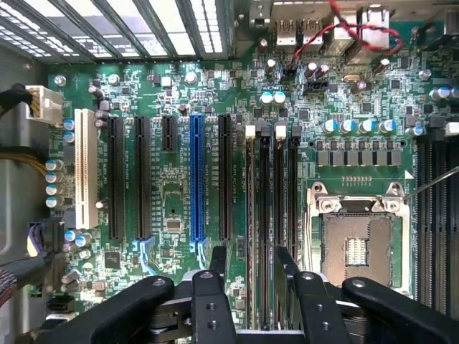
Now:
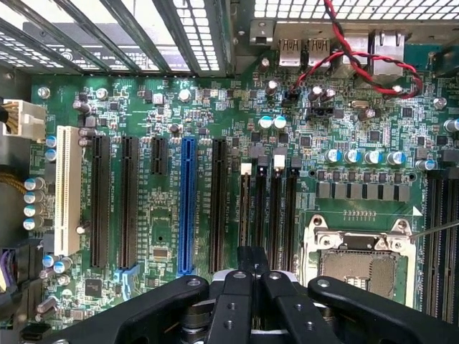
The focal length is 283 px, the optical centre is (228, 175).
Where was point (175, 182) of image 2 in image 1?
[185, 158]
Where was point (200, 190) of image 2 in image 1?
[208, 164]
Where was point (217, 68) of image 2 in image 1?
[220, 49]
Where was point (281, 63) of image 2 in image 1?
[278, 42]
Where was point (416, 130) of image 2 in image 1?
[404, 100]
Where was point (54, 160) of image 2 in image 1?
[72, 142]
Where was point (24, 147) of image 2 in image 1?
[43, 131]
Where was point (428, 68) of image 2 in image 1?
[412, 43]
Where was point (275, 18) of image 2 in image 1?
[271, 0]
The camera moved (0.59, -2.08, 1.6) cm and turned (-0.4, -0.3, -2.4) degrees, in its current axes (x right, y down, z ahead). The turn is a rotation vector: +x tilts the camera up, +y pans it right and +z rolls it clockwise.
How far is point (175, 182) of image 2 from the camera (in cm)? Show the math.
Match in image 1: (185, 158)
Lens distortion: small
With the camera's turn undone = (185, 158) rotated by (0.4, 0.3, 2.4) degrees = (187, 154)
Disparity in y = 154 - 182 = -28 px
Pixels from centre = 154 - 175 = -21 px
Depth = (focal length * move down - pixels from centre * move ahead) / disparity = (283 * (-2.08) - (-21) * 1.6) / (-28) = (-588.64 - (-33.6)) / (-28) = -555.04 / (-28) = 19.8 cm
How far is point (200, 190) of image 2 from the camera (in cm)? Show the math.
Match in image 1: (208, 164)
Lens distortion: small
With the camera's turn undone = (208, 164) rotated by (0.4, 0.3, 2.4) degrees = (210, 161)
Disparity in y = 161 - 190 = -29 px
Pixels from centre = 161 - 175 = -14 px
Depth = (focal length * move down - pixels from centre * move ahead) / disparity = (283 * (-2.08) - (-14) * 1.6) / (-29) = (-588.64 - (-22.4)) / (-29) = -566.24 / (-29) = 19.5 cm
